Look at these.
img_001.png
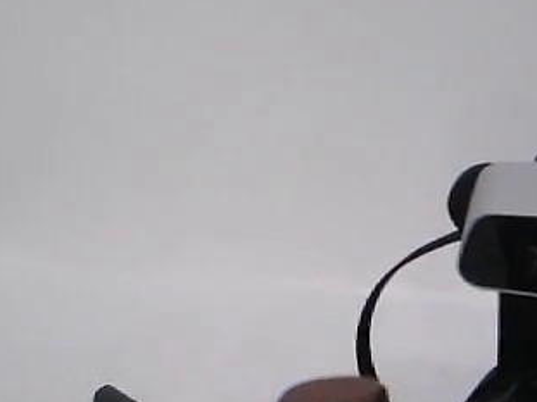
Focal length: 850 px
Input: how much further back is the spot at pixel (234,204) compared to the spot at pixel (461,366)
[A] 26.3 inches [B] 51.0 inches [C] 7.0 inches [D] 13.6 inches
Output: C
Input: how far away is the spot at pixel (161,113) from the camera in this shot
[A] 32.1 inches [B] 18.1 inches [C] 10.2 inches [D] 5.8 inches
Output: A
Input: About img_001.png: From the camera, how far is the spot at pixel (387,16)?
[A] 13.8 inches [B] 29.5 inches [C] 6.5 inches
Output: B
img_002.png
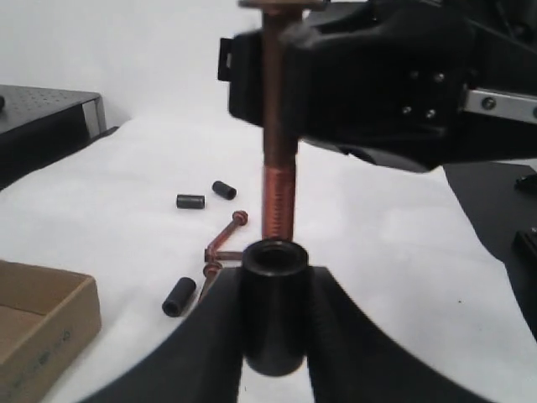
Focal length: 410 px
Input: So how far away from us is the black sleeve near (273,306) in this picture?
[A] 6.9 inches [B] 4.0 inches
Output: B
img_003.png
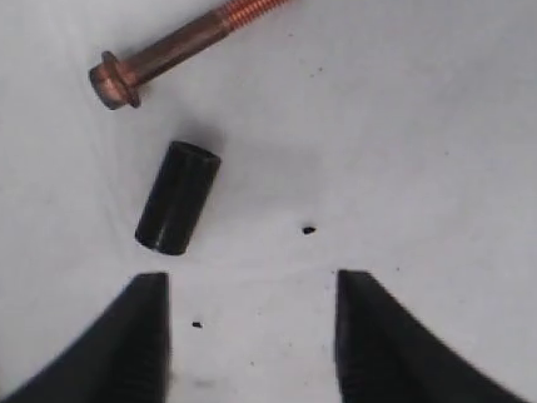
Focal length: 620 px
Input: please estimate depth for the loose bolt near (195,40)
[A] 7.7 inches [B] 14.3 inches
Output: A
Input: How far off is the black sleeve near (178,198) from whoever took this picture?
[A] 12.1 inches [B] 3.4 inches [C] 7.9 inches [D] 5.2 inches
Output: C
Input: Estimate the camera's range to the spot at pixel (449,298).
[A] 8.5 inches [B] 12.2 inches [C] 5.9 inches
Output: A
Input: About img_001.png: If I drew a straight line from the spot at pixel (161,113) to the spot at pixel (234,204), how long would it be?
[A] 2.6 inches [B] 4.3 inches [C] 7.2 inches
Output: B
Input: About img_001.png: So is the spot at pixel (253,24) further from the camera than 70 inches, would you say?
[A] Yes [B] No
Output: B
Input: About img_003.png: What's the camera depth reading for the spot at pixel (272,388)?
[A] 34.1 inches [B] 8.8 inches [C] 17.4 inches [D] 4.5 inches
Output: B
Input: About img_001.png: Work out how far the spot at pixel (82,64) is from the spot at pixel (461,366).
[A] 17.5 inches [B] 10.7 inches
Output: A
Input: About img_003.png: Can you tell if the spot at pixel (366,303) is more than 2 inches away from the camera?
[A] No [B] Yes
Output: B
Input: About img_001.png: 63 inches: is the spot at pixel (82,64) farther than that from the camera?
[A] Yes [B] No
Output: B
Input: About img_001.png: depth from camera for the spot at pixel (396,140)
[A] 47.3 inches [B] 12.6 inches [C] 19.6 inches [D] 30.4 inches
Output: D
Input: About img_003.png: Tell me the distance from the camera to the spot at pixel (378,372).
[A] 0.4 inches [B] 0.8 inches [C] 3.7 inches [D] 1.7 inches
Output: C
